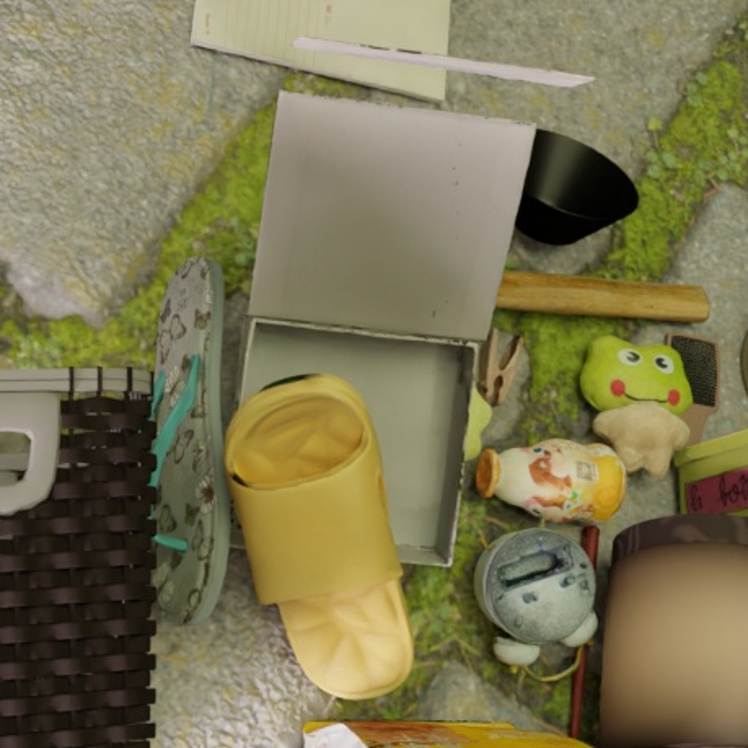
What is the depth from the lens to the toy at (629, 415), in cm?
116.9
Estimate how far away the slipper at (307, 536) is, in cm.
96.1
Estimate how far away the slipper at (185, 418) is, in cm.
101.6
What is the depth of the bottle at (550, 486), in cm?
112.0
